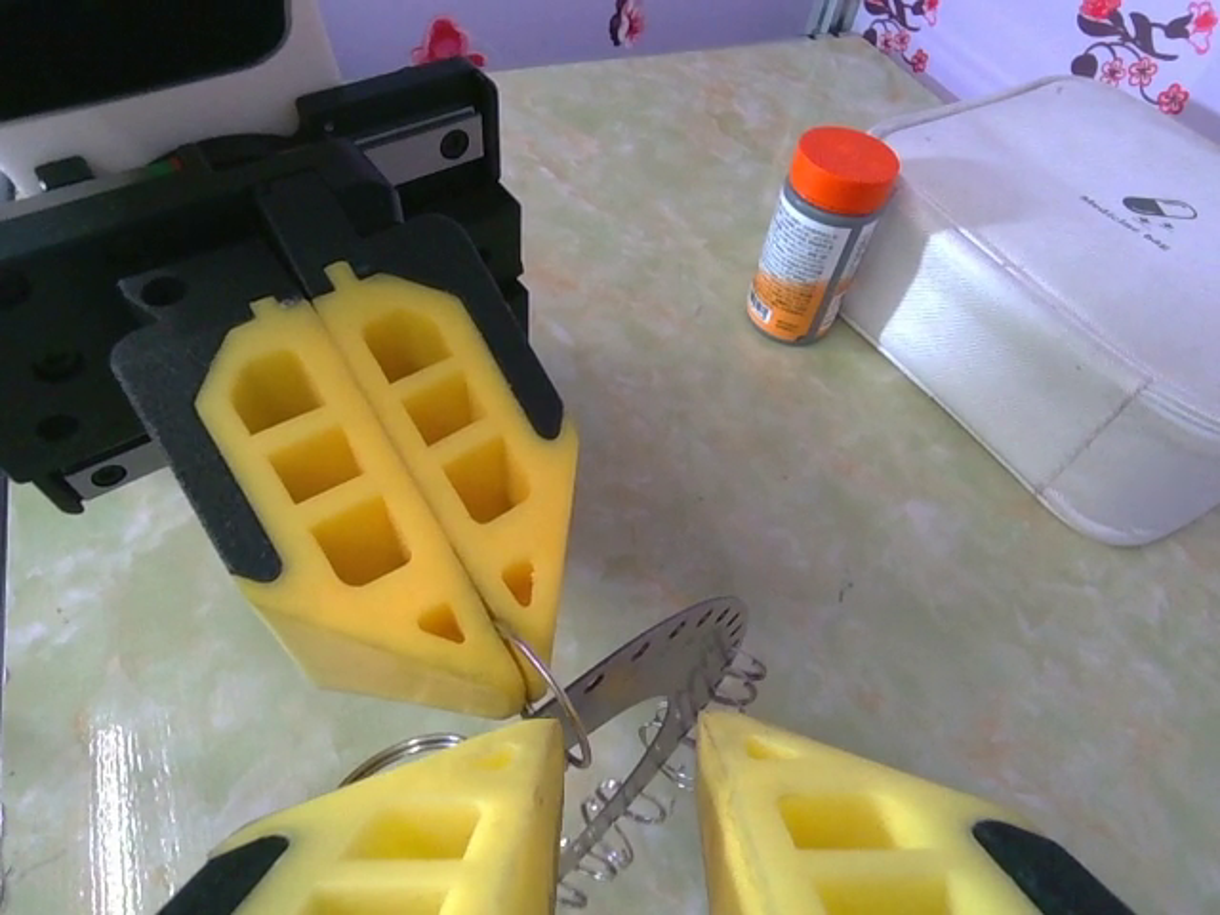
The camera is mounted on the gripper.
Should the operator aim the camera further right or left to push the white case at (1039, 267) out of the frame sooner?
left

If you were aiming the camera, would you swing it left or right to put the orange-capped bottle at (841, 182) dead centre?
right

